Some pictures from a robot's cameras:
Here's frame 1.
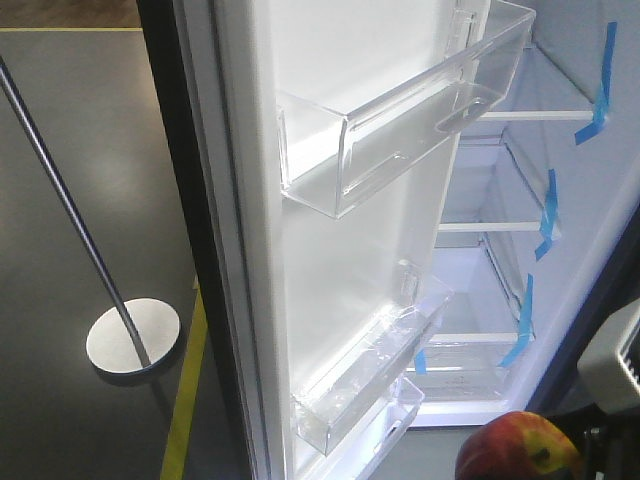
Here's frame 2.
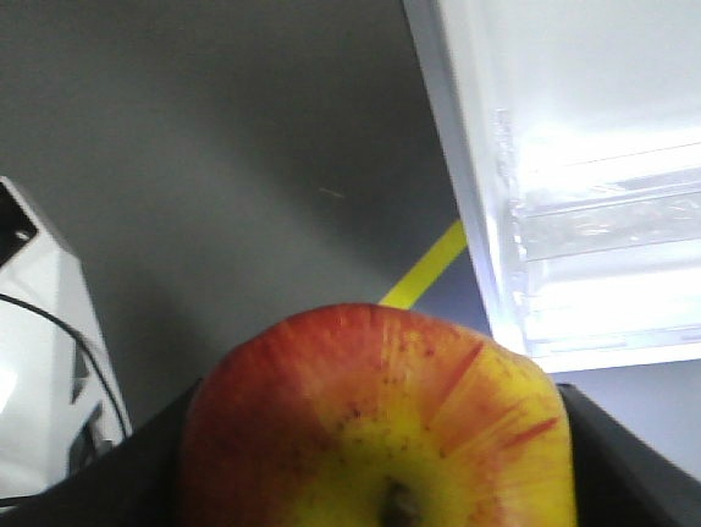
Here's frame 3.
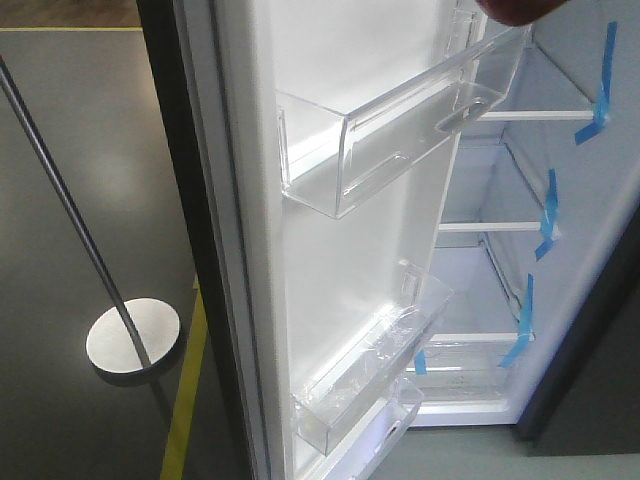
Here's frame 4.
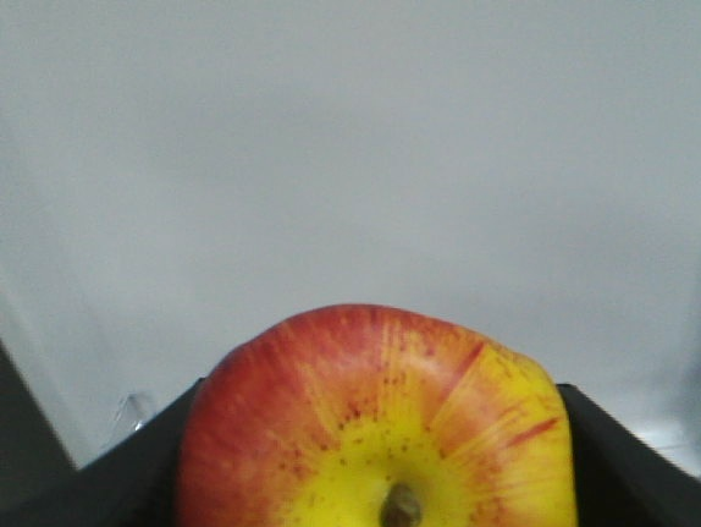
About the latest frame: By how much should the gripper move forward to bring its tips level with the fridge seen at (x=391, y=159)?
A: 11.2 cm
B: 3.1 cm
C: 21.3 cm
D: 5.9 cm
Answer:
A: 11.2 cm
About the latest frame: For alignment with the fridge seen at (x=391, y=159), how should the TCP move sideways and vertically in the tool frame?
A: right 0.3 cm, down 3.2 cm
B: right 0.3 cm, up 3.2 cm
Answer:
B: right 0.3 cm, up 3.2 cm
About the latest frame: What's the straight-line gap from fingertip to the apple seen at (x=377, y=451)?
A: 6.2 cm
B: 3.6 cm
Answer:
B: 3.6 cm
